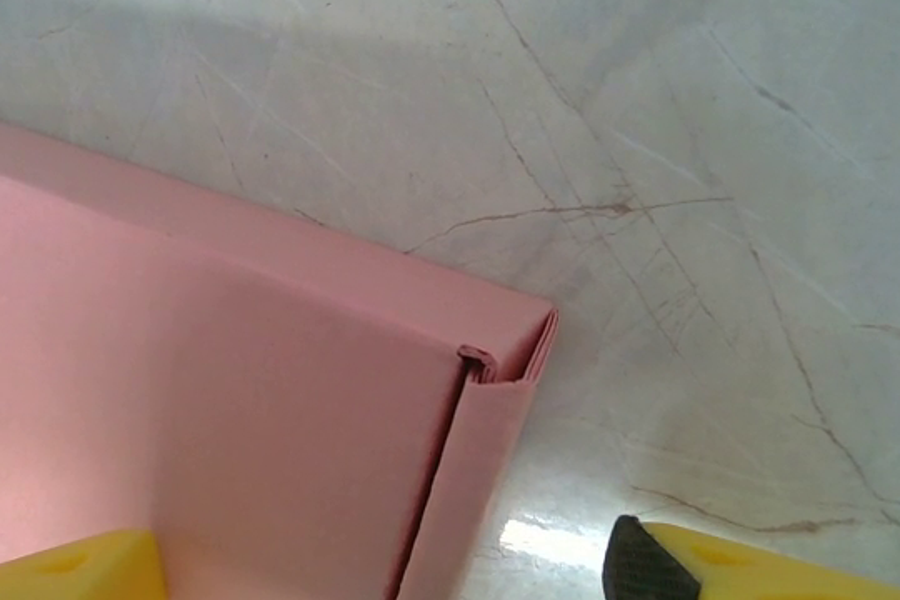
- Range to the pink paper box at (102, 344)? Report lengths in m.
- The camera is separated from the pink paper box by 0.087 metres.
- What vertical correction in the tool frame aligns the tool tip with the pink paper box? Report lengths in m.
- On the wrist cam picture, the pink paper box is away from where the fingers aim, vertically, by 0.030 metres up.
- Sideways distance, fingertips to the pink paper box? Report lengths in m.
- The left/right displacement of the pink paper box relative to the tool tip is 0.038 metres left.
